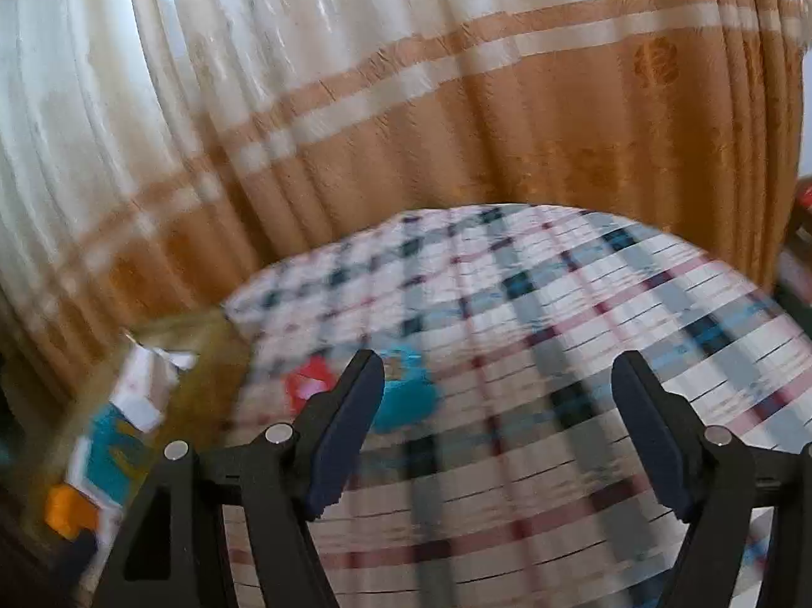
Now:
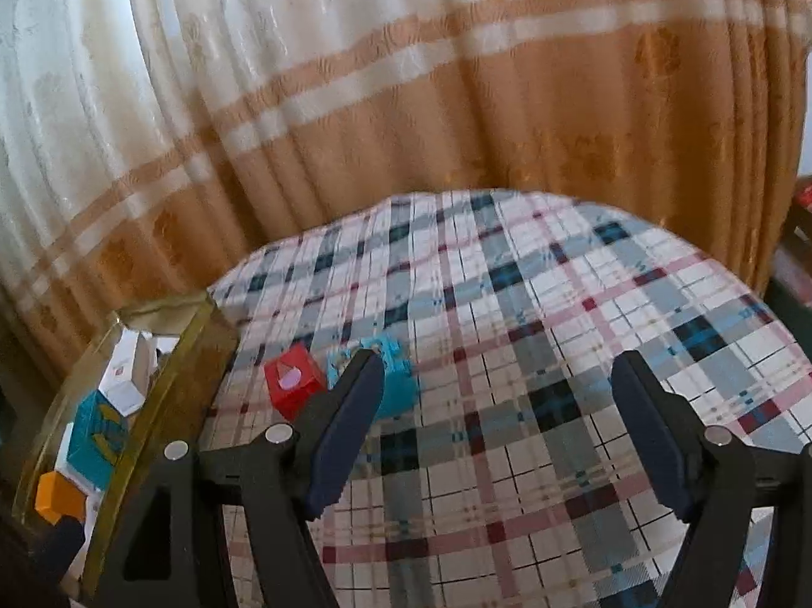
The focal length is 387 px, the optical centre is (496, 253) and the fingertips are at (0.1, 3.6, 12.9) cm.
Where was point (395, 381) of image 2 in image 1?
[413, 388]
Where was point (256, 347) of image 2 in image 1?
[272, 361]
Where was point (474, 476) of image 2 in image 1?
[495, 477]
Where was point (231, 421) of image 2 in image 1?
[248, 434]
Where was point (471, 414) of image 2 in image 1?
[491, 417]
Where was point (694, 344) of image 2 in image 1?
[704, 341]
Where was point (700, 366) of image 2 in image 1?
[711, 361]
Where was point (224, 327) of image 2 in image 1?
[239, 343]
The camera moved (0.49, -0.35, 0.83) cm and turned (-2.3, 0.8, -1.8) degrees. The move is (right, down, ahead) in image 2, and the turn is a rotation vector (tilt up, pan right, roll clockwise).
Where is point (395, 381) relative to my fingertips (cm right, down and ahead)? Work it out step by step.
Match in image 1: (413, 388)
Lens distortion: too large to triangulate
Depth ≈ 18.6 cm
Right of the camera ≈ -5.2 cm
Down from the camera ≈ 6.6 cm
From the fingertips = (right, down, depth) - fingertips = (-5.2, 6.6, 18.6) - (0.1, 3.6, 12.9) = (-5.3, 3.0, 5.7) cm
Between the fingers? no
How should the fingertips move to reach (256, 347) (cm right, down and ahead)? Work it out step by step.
Match in image 1: (272, 361)
Lens distortion: too large to triangulate
Depth ≈ 26.9 cm
Right of the camera ≈ -19.8 cm
Down from the camera ≈ 7.8 cm
From the fingertips = (right, down, depth) - fingertips = (-19.8, 7.8, 26.9) - (0.1, 3.6, 12.9) = (-19.9, 4.2, 14.0) cm
Between the fingers? no
